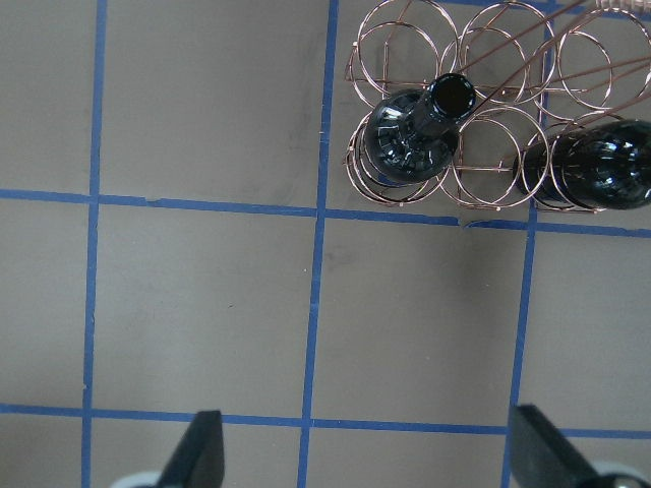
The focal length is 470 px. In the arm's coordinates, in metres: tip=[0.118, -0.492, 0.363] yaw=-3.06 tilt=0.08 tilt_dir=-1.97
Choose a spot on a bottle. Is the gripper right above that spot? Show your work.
Bottle: at (412, 127)
Going straight down, the gripper lands at: (328, 287)
Error right in the image ≈ 0.053 m
Error up in the image ≈ 0.134 m
Image right, in the arm's axes = (cos(yaw), sin(yaw)) = (cos(-3.06), sin(-3.06)) = (-0.997, -0.082)
Image up, in the arm's axes = (-sin(yaw), cos(yaw)) = (0.082, -0.997)
Move = error right × image right + error up × image up = 0.053 × (-0.997, -0.082) + 0.134 × (0.082, -0.997) = (-0.042, -0.138) m
Goal = tip + move = (0.118, -0.492) + (-0.042, -0.138) = (0.076, -0.630) m
Length of the move = √((-0.042)² + (-0.138)²) = 0.144 m
Lined up (within 0.02 m)? 0.144 ≥ 0.02, so no
